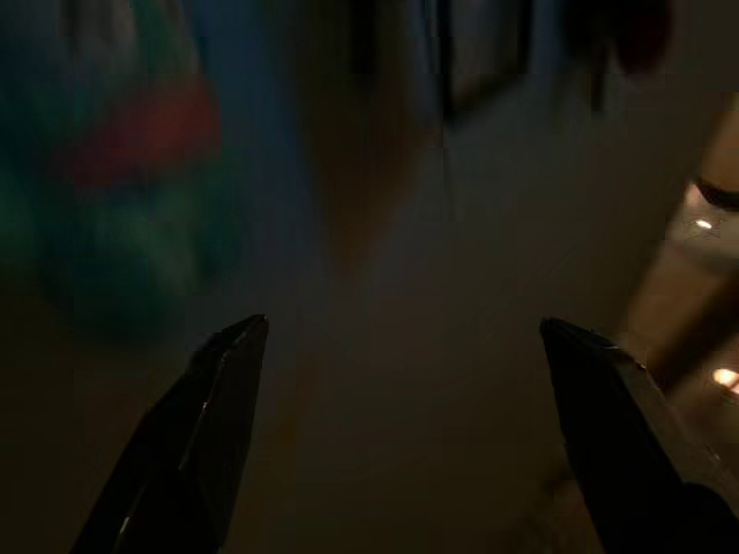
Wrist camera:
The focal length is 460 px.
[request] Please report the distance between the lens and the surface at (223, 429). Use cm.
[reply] 8.1 centimetres
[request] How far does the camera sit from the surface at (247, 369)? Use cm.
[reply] 9.9 centimetres
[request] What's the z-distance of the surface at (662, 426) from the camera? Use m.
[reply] 0.068 metres
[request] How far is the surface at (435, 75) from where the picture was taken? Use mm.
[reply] 155 millimetres
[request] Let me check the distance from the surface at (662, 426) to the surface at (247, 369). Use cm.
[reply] 7.7 centimetres
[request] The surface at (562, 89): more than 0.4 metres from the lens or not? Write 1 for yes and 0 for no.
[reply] 0
